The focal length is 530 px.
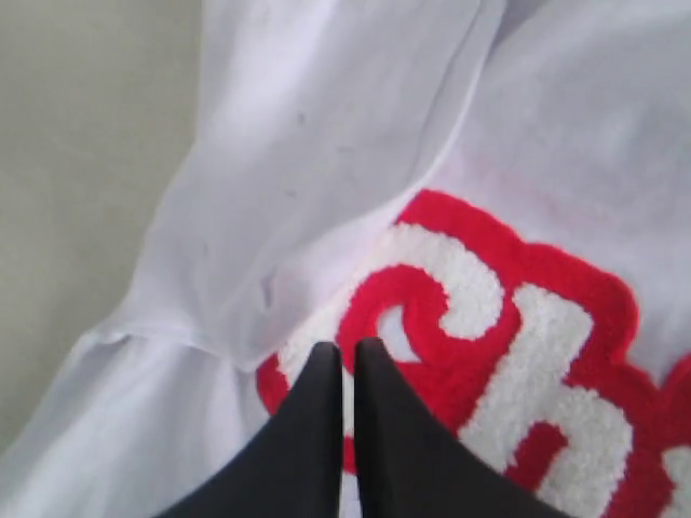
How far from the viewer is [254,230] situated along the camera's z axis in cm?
18.4

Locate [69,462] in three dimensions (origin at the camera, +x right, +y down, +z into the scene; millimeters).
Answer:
(-94, 77, 184)

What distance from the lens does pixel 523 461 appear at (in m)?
0.14

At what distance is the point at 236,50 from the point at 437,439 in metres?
0.17

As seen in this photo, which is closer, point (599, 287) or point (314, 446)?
point (314, 446)

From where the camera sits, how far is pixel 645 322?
0.470 feet

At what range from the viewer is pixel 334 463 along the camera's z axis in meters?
0.07

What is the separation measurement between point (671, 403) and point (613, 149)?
6.6 centimetres

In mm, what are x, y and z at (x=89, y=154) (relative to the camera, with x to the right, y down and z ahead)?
(-107, -35, 227)

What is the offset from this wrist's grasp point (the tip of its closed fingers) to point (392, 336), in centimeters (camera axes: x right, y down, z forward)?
(1.3, -0.4, 4.1)

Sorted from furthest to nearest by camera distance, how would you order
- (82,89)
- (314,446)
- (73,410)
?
1. (82,89)
2. (73,410)
3. (314,446)

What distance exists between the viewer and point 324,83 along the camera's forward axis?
0.617 feet

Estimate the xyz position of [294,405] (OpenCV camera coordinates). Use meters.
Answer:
(-0.008, 0.028, 0.088)

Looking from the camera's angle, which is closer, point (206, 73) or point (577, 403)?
point (577, 403)

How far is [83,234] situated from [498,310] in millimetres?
165

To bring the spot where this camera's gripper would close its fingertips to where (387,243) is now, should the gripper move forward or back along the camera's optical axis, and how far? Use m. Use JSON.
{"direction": "forward", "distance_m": 0.039}

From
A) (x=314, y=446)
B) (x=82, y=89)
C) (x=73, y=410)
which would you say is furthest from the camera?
(x=82, y=89)

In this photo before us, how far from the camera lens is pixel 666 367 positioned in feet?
0.46

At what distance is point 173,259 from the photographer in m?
0.19

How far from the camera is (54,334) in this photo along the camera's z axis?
21.2 cm

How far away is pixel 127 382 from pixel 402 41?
5.82 inches

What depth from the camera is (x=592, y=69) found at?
0.14 m

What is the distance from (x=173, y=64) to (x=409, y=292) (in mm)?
142

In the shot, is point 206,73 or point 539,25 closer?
point 539,25

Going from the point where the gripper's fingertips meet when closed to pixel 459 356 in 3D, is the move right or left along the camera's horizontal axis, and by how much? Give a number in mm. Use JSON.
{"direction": "right", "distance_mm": 33}

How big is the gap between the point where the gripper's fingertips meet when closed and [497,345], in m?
0.06

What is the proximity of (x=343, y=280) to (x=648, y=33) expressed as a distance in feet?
0.34
